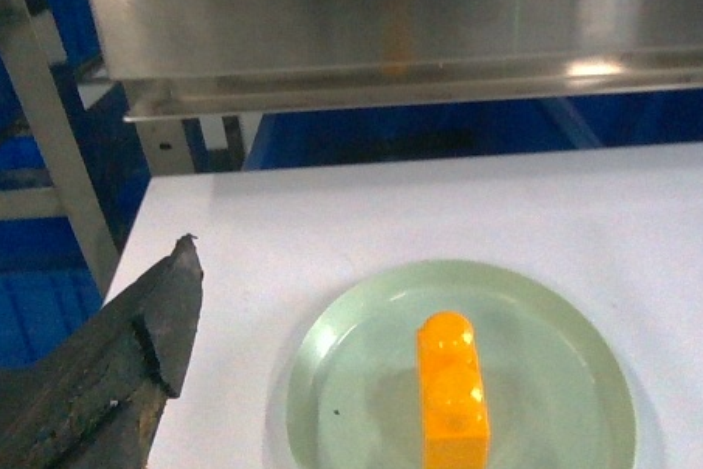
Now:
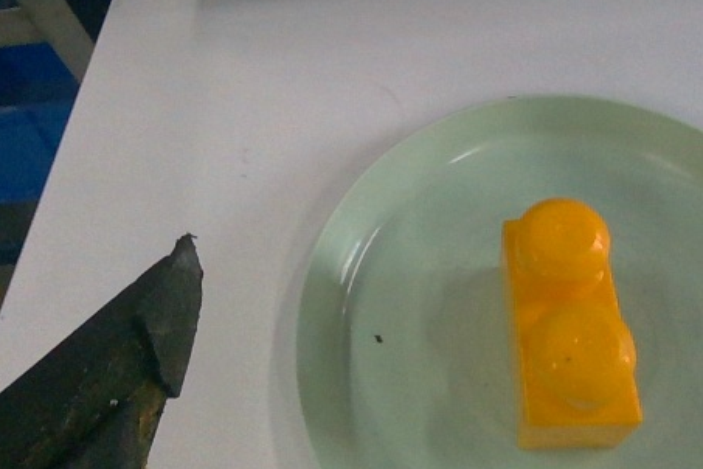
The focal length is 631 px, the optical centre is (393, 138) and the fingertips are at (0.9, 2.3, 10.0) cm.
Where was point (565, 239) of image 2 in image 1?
[448, 332]
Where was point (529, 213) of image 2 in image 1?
[428, 320]
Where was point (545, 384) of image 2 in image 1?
[436, 414]
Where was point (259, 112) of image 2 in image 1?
[256, 267]
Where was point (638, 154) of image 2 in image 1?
[504, 298]
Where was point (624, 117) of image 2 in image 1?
[495, 274]
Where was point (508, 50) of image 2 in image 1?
[425, 232]
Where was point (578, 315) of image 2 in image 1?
[454, 373]
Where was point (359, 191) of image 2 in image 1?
[327, 317]
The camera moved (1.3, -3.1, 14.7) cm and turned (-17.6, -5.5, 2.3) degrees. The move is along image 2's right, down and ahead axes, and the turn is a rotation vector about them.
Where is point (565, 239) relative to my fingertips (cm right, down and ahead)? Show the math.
Same point in image 1: (448, 332)
Lens distortion: small
With the camera's turn undone = (448, 332) rotated by (17.6, 5.5, -2.3) degrees = (510, 130)
Parallax in y = 130 - 239 = -109 px
Pixels from centre = 130 - 138 = -8 px
Depth = (focal length * move down - pixels from centre * move ahead) / parallax = (631 * (-3.1) - (-8) * 14.7) / (-109) = (-1956.1 - (-117.6)) / (-109) = -1838.5 / (-109) = 16.9 cm
Right of the camera = (x - centre x) * depth / focal length = (565 - 393) * 16.9 / 631 = 4.6 cm
Down from the camera = (y - centre y) * depth / focal length = (239 - 138) * 16.9 / 631 = 2.7 cm
From the fingertips = (right, down, depth) - fingertips = (4.6, 2.7, 16.9) - (0.9, 2.3, 10.0) = (3.7, 0.4, 6.9) cm
Between the fingers? no
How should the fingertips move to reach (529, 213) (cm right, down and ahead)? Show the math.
Same point in image 1: (428, 320)
Lens distortion: small
With the camera's turn undone = (428, 320) rotated by (17.6, 5.5, -2.3) degrees = (490, 119)
Parallax in y = 119 - 213 = -94 px
Pixels from centre = 119 - 138 = -19 px
Depth = (focal length * move down - pixels from centre * move ahead) / parallax = (631 * (-3.1) - (-19) * 14.7) / (-94) = (-1956.1 - (-279.3)) / (-94) = -1676.8 / (-94) = 17.8 cm
Right of the camera = (x - centre x) * depth / focal length = (529 - 393) * 17.8 / 631 = 3.8 cm
Down from the camera = (y - centre y) * depth / focal length = (213 - 138) * 17.8 / 631 = 2.1 cm
From the fingertips = (right, down, depth) - fingertips = (3.8, 2.1, 17.8) - (0.9, 2.3, 10.0) = (2.9, -0.2, 7.8) cm
Between the fingers? no
